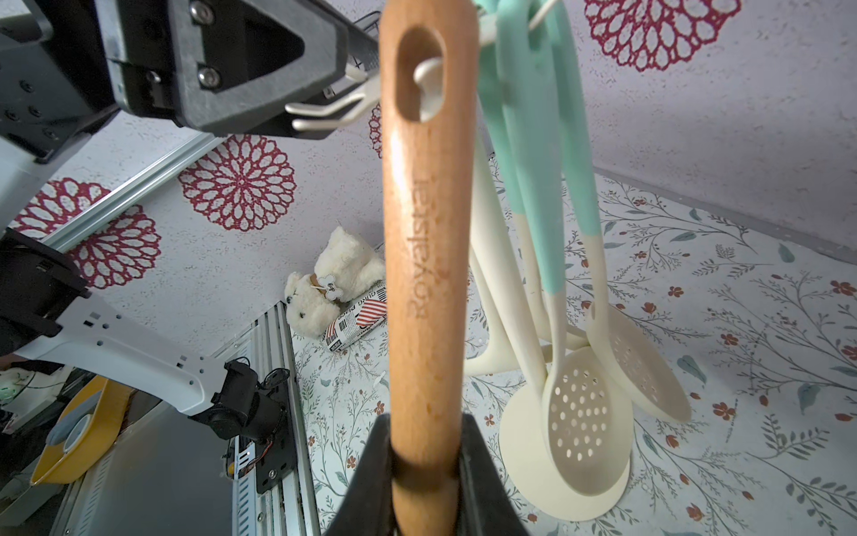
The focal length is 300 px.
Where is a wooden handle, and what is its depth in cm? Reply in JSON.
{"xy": [430, 28], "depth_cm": 5.0}
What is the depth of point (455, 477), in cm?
7.6
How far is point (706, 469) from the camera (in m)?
0.30
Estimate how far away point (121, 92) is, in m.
0.12
